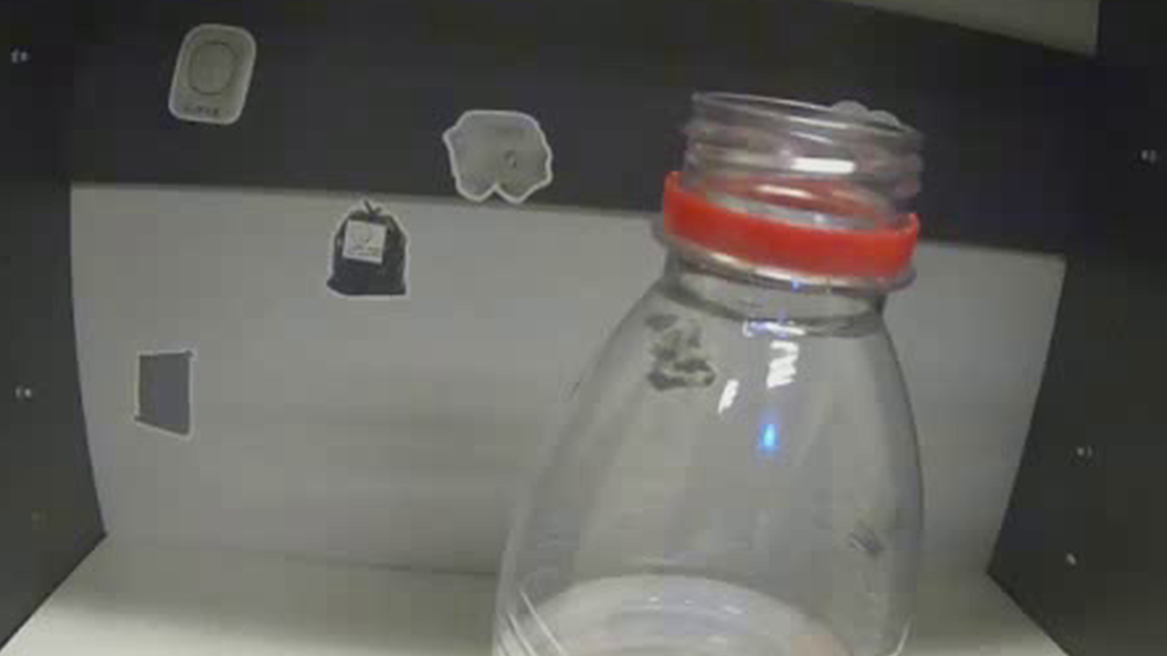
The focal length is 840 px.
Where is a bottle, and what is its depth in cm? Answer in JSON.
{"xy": [717, 525], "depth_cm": 9.3}
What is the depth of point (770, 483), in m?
0.092
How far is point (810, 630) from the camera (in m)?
0.095
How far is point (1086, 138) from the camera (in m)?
0.382
